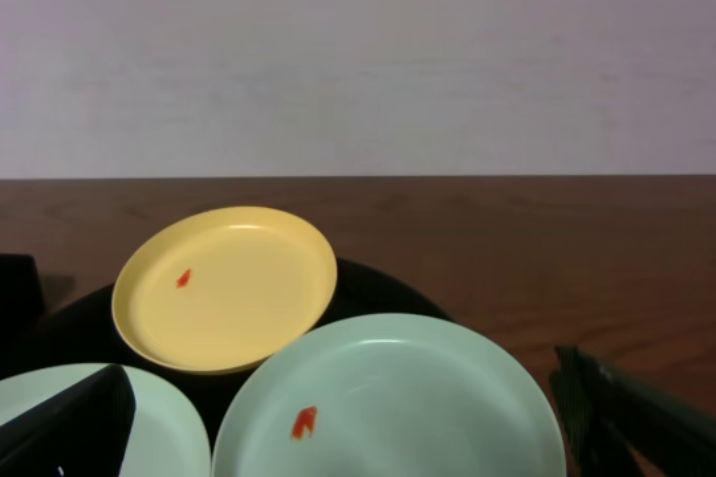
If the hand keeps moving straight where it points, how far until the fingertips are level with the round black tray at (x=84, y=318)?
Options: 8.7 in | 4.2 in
8.7 in
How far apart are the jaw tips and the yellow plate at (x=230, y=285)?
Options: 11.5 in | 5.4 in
11.5 in
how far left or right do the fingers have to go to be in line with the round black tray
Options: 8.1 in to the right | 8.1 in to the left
8.1 in to the left
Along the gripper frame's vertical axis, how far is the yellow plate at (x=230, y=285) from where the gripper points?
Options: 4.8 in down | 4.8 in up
4.8 in down
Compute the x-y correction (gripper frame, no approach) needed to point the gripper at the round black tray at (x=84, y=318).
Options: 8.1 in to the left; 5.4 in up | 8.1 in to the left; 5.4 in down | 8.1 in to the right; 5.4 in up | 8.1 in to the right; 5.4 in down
8.1 in to the left; 5.4 in down
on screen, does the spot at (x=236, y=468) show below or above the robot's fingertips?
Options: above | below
below
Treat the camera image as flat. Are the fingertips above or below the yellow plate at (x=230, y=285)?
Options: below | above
below
